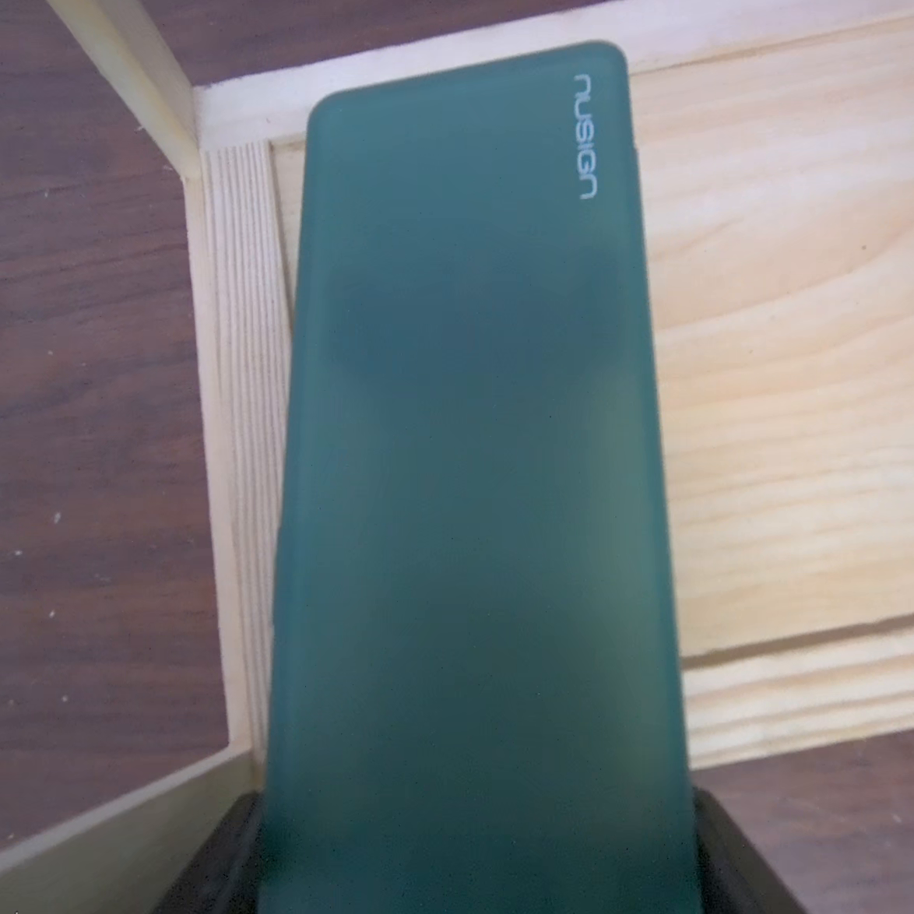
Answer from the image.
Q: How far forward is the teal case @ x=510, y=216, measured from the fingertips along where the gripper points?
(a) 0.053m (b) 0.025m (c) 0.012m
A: a
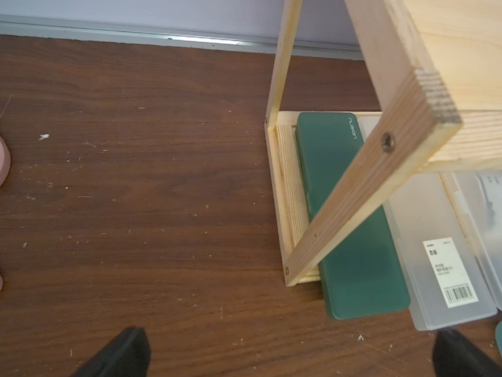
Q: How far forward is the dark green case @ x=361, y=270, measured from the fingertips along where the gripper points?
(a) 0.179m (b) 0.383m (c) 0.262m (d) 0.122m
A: d
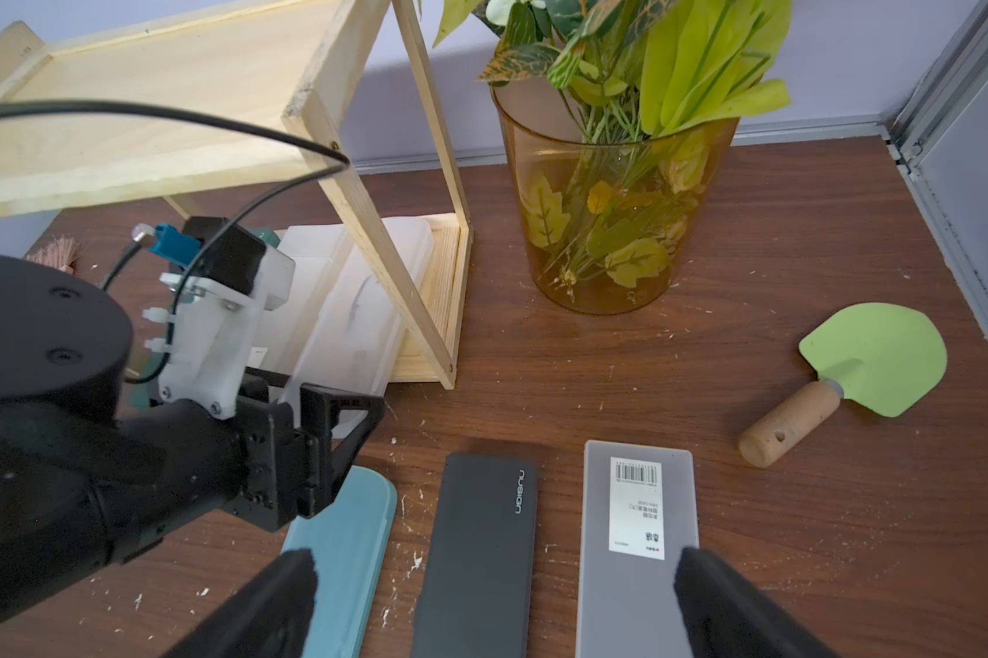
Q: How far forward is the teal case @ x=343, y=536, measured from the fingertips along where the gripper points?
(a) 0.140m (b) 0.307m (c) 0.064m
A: a
